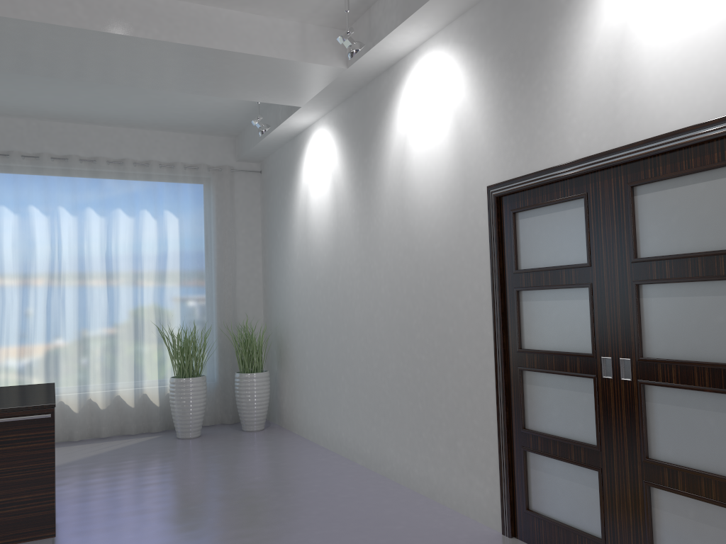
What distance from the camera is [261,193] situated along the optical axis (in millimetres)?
7891

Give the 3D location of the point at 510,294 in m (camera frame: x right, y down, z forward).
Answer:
(0.85, 0.13, 3.65)

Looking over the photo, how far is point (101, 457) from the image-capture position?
19.6 ft

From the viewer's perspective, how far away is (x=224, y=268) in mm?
7572

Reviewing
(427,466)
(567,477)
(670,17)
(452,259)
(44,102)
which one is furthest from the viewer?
(44,102)

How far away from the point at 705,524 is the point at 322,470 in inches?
127

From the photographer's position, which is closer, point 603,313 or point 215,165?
point 603,313

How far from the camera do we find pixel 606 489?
3021 mm

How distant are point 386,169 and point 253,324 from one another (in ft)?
11.7

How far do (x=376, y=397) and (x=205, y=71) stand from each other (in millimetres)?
2898

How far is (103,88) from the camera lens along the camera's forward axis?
5952mm

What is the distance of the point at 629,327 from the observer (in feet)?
9.49

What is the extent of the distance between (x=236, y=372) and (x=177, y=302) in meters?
1.08

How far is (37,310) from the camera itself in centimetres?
670

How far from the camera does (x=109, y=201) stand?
23.2ft

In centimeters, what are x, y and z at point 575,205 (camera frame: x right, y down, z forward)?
(108, -34, 321)

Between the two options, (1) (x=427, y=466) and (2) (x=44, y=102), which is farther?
(2) (x=44, y=102)

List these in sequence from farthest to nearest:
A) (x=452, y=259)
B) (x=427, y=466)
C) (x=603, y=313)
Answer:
(x=427, y=466), (x=452, y=259), (x=603, y=313)

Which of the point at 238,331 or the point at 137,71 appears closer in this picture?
the point at 137,71

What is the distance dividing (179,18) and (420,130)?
6.00 feet

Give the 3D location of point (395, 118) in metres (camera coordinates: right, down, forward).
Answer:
(0.25, -1.17, 4.80)

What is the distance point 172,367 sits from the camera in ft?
23.9

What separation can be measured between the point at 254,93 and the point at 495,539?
3.91 m
